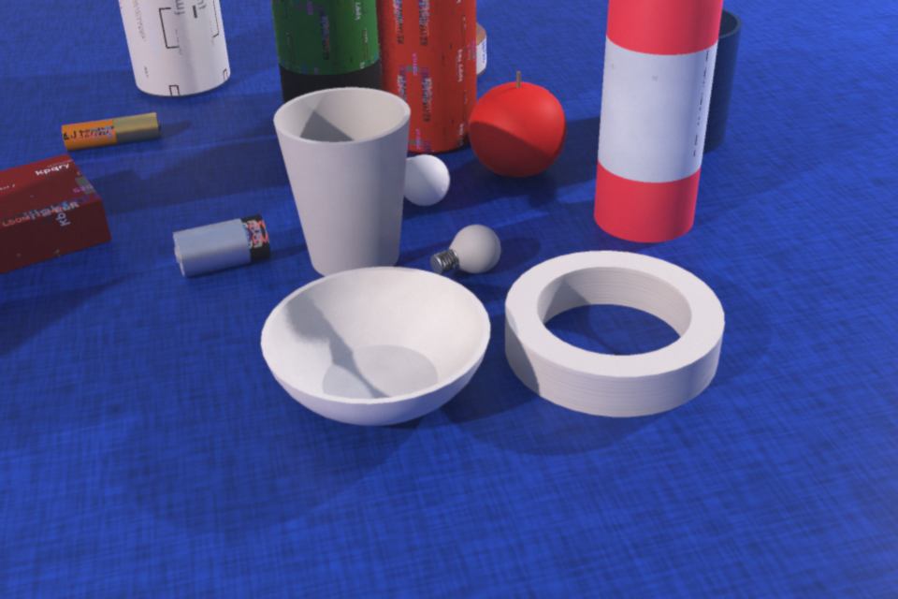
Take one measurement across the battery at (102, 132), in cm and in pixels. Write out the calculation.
Real size ≈ 6.6 cm
Endpoints: (63, 138), (160, 124)
Size in the image = √((160 − 63)² + (138 − 124)²) = 98 px
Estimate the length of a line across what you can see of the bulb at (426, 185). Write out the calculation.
Real size ≈ 3.0 cm
Endpoints: (425, 205), (429, 156)
Size in the image = √((429 − 425)² + (205 − 156)²) = 49 px
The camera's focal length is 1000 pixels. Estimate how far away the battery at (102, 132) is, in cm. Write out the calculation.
Distance = focal length × real size ÷ size in the image = 1000 × 6.6 ÷ 98 = 67.3 cm
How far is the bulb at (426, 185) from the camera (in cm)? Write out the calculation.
Distance = focal length × real size ÷ size in the image = 1000 × 3.0 ÷ 49 = 61.2 cm
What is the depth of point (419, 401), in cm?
42.8
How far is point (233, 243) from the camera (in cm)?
56.0
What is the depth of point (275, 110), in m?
0.755
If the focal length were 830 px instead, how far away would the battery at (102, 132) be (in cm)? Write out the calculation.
Distance = focal length × real size ÷ size in the image = 830 × 6.6 ÷ 98 = 55.9 cm
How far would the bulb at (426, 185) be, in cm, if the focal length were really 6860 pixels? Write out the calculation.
Distance = focal length × real size ÷ size in the image = 6860 × 3.0 ÷ 49 = 420.0 cm
